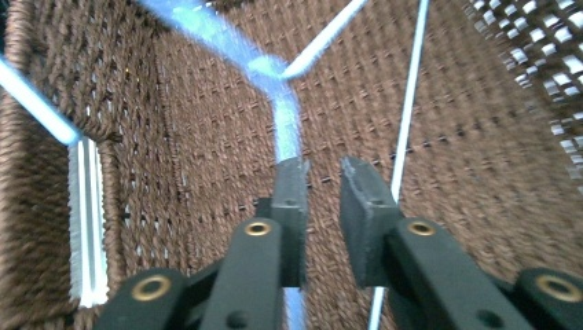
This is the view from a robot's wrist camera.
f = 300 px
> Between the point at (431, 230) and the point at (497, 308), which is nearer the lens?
The point at (497, 308) sits closer.
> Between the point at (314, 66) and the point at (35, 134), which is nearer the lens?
The point at (35, 134) sits closer.
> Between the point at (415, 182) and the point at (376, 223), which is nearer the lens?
The point at (376, 223) sits closer.
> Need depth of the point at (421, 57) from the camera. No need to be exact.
22 cm, roughly.
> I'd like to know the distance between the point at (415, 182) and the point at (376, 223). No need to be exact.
That's roughly 13 cm.
